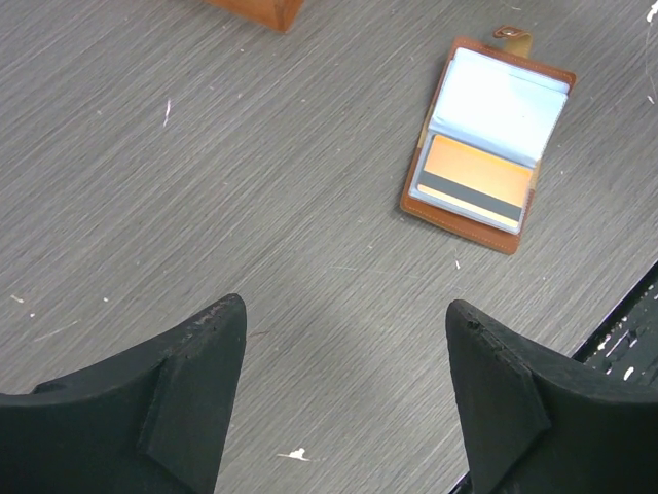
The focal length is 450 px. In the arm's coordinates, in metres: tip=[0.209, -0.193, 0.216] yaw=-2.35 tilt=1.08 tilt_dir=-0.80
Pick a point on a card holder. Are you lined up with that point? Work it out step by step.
Card holder: at (471, 198)
Going straight down, the gripper lands at: (337, 327)
Error right in the image ≈ 0.105 m
Error up in the image ≈ 0.100 m
Image right, in the arm's axes = (cos(yaw), sin(yaw)) = (cos(-2.35), sin(-2.35)) = (-0.703, -0.711)
Image up, in the arm's axes = (-sin(yaw), cos(yaw)) = (0.711, -0.703)
Move = error right · image right + error up · image up = 0.105 · (-0.703, -0.711) + 0.100 · (0.711, -0.703) = (-0.003, -0.145) m
New position = tip + move = (0.209, -0.193) + (-0.003, -0.145) = (0.206, -0.338) m
Distance to move = √((-0.003)² + (-0.145)²) = 0.145 m
Lined up (within 0.02 m)? 0.145 ≥ 0.02, so no
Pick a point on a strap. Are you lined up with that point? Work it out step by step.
Strap: at (519, 38)
Going straight down, the gripper lands at: (337, 327)
Error right in the image ≈ 0.146 m
Error up in the image ≈ 0.227 m
Image right, in the arm's axes = (cos(yaw), sin(yaw)) = (cos(-2.35), sin(-2.35)) = (-0.703, -0.711)
Image up, in the arm's axes = (-sin(yaw), cos(yaw)) = (0.711, -0.703)
Move = error right · image right + error up · image up = 0.146 · (-0.703, -0.711) + 0.227 · (0.711, -0.703) = (0.059, -0.263) m
New position = tip + move = (0.209, -0.193) + (0.059, -0.263) = (0.268, -0.456) m
Distance to move = √(0.059² + (-0.263)²) = 0.270 m
Lined up (within 0.02 m)? 0.270 ≥ 0.02, so no
